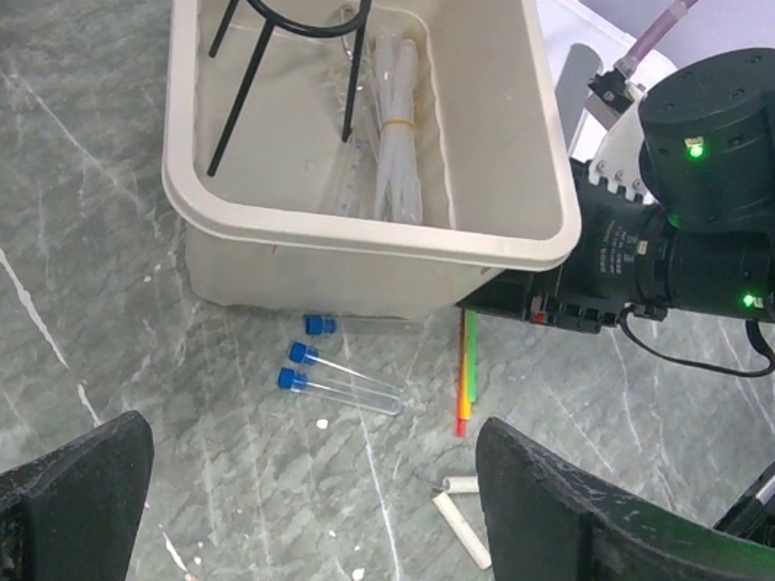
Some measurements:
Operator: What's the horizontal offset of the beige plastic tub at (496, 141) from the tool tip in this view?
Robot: 10.5 cm to the right
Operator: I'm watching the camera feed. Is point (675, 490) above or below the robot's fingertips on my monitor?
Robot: Below
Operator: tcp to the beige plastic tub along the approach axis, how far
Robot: Around 27.9 cm
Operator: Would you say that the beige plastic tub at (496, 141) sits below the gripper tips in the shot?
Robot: No
